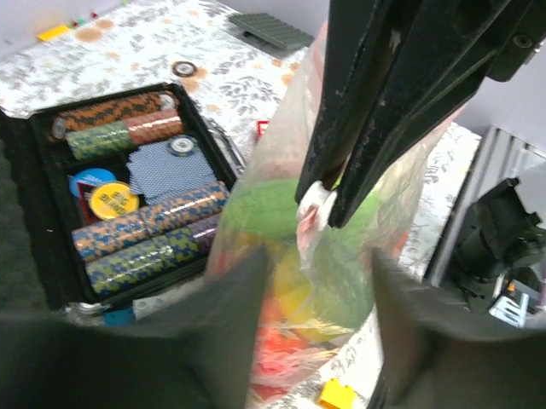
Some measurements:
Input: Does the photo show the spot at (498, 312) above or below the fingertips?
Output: below
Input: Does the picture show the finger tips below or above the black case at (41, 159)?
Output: below
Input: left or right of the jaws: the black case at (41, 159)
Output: left
